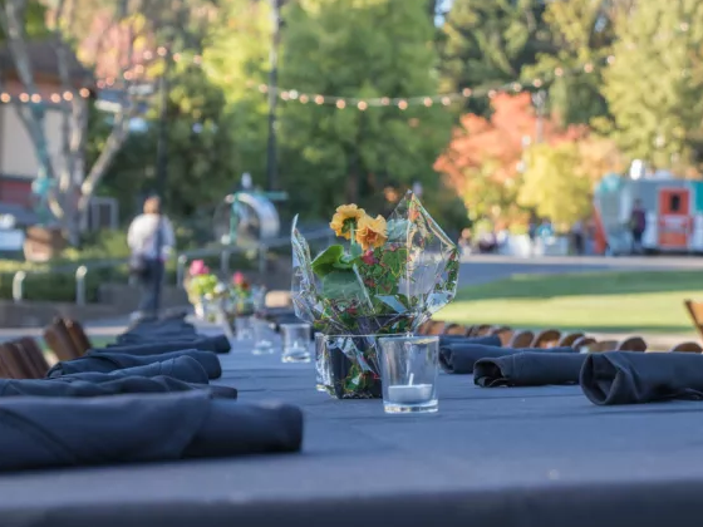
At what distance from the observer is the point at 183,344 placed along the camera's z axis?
20.5 ft

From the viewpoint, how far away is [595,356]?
385cm

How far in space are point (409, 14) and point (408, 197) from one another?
46.1m

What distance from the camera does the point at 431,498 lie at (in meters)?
2.22

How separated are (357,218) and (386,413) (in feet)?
3.17

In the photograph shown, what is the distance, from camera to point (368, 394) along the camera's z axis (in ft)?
14.4

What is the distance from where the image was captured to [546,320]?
24.4 meters

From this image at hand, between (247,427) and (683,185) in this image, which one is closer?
(247,427)

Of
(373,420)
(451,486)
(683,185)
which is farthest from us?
(683,185)

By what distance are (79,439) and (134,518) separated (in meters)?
0.43

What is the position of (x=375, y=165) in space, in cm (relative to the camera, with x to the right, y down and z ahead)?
(79, -318, 5138)

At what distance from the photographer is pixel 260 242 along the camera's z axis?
34506 millimetres

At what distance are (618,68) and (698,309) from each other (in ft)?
170

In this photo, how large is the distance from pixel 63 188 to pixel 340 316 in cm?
2973

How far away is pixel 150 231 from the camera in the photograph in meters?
22.8

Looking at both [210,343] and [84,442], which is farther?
[210,343]

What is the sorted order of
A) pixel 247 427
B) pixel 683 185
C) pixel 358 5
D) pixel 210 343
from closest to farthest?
pixel 247 427 < pixel 210 343 < pixel 358 5 < pixel 683 185

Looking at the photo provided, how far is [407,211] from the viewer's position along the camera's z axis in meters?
4.53

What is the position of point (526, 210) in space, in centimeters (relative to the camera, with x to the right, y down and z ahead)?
(845, -257, 7679)

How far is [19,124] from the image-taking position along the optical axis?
45.0m

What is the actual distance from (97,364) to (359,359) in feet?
2.78

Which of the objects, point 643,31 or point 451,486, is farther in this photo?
point 643,31

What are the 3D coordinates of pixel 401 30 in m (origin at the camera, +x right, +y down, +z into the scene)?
(1.57, -7.37, 50.38)
